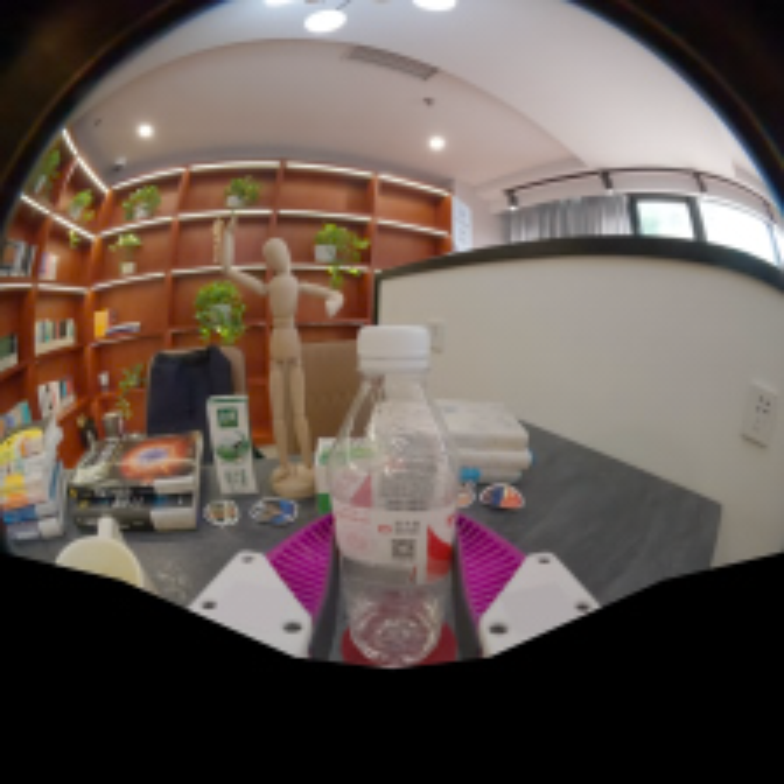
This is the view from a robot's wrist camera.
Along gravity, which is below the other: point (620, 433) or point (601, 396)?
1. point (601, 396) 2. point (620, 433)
2.
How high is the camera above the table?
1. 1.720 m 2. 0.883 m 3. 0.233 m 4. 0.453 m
3.
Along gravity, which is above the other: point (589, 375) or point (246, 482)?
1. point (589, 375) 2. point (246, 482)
1.
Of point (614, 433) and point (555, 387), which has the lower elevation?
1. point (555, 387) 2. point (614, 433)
2.
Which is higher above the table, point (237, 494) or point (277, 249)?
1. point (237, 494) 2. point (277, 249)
2.
